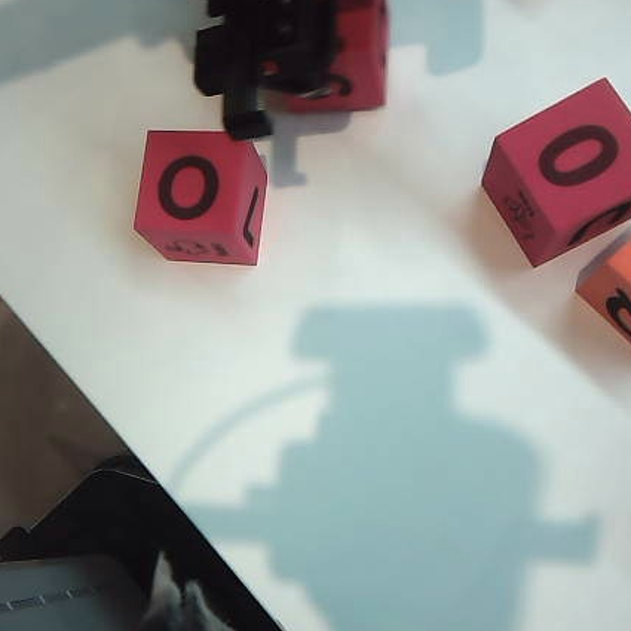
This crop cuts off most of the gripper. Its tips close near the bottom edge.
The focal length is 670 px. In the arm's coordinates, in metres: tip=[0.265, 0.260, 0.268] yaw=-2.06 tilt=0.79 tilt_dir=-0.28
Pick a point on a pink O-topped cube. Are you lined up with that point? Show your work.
Pink O-topped cube: at (199, 208)
Spot straight below the gripper: (333, 529)
Offset right in the picture ≈ -0.056 m
Offset up in the picture ≈ 0.146 m
Picture right, in the arm's axes = (cos(yaw), sin(yaw)) = (cos(-2.06), sin(-2.06)) = (-0.470, -0.883)
Picture up, in the arm's axes = (-sin(yaw), cos(yaw)) = (0.883, -0.470)
Move = offset right × picture right + offset up × picture up = -0.056 × (-0.470, -0.883) + 0.146 × (0.883, -0.470) = (0.155, -0.019) m
Target = tip + move = (0.265, 0.260) + (0.155, -0.019) = (0.420, 0.241) m
Length of the move = √(0.155² + (-0.019)²) = 0.156 m
Lined up (within 0.02 m)? 0.156 ≥ 0.02, so no
